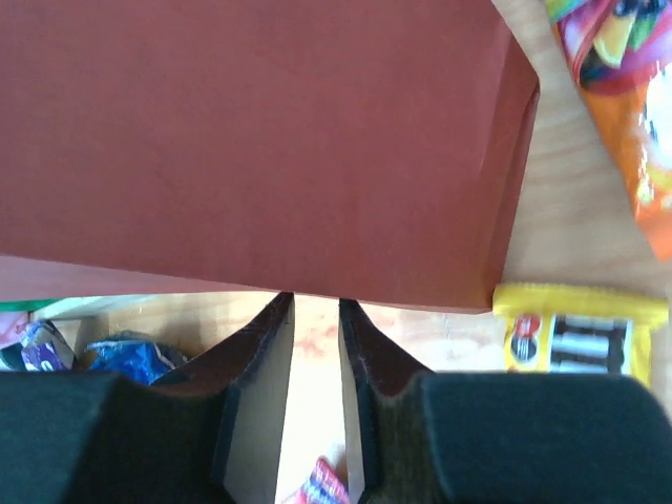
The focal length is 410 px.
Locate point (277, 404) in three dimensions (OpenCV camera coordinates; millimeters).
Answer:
(-14, 41, 107)

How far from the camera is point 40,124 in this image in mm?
65

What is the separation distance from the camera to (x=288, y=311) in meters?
0.128

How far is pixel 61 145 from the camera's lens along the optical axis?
0.220ft

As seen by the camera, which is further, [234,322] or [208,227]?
[234,322]

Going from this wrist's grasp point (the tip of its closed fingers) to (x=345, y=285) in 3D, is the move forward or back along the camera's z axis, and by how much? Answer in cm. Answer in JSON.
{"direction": "back", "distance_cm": 2.5}

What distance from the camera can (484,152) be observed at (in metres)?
0.167

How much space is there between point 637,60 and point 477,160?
6.5 centimetres

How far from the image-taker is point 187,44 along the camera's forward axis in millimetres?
79

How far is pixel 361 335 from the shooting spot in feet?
0.329

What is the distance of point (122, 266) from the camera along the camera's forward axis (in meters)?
0.078

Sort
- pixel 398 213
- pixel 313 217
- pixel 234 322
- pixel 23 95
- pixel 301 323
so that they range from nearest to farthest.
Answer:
pixel 23 95 < pixel 313 217 < pixel 398 213 < pixel 301 323 < pixel 234 322

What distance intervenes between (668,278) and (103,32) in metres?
0.198

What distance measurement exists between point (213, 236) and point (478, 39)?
0.413 ft

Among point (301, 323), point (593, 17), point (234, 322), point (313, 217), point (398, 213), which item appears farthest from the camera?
point (234, 322)

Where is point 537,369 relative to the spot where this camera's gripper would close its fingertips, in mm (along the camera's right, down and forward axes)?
(91, 30, 19)

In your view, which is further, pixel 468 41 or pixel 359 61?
pixel 468 41

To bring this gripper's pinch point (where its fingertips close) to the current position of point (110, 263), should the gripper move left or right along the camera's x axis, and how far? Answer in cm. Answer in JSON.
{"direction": "left", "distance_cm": 3.6}

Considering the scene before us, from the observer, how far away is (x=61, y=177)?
68 millimetres

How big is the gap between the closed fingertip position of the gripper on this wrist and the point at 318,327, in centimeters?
13.4

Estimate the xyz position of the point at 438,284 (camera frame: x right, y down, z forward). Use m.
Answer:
(0.041, 0.013, 0.160)

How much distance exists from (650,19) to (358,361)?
0.528 feet

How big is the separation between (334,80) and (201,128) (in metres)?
0.042

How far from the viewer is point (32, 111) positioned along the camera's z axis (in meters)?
0.064

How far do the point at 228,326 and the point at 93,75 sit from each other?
298 millimetres

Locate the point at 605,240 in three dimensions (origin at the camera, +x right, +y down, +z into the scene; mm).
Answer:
(117, -4, 173)
